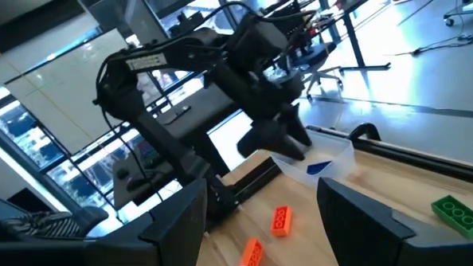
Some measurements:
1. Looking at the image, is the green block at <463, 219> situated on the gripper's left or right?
Right.
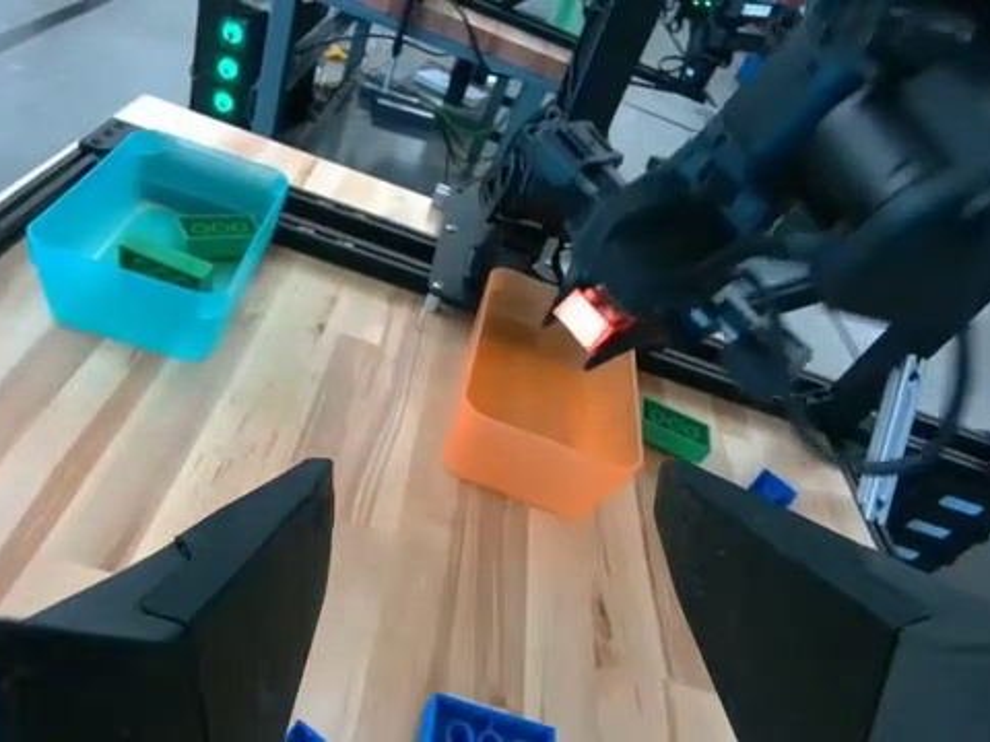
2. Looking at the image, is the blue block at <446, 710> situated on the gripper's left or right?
Left.
